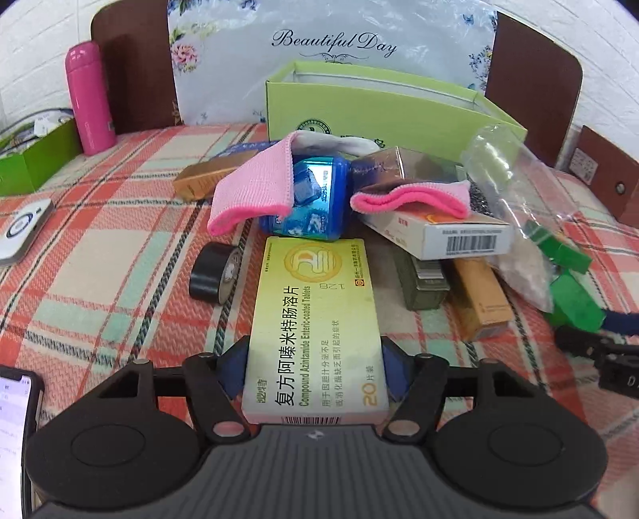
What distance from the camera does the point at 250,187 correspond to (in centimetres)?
16.2

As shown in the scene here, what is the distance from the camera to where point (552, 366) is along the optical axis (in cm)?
15.1

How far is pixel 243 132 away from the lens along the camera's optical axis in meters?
0.359

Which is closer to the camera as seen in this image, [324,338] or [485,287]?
[324,338]

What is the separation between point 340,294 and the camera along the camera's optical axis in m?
0.155

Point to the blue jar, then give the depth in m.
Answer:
[316, 199], 0.174 m

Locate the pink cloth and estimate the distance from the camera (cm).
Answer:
[252,191], 16.0 cm

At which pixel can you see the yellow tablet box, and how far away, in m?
(316, 319), 0.143 m

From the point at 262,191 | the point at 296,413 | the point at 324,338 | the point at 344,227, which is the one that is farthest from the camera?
the point at 344,227

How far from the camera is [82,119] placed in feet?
1.016

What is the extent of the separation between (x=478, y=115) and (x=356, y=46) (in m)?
0.210

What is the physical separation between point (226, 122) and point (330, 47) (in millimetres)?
196

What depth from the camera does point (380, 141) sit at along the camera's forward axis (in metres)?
0.265

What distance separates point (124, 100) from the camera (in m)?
0.363

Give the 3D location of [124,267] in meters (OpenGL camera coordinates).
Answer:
(-0.145, 0.003, -0.193)

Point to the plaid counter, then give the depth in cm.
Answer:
(112,259), 19.7 cm

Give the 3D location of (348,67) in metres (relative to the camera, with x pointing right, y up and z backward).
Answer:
(0.047, 0.285, -0.343)

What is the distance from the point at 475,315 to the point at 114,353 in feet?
0.714

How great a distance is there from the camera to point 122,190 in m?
0.262

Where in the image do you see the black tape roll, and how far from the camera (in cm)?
(214, 277), 16.3 cm

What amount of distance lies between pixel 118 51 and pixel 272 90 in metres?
0.341

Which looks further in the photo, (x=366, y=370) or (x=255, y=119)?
(x=255, y=119)
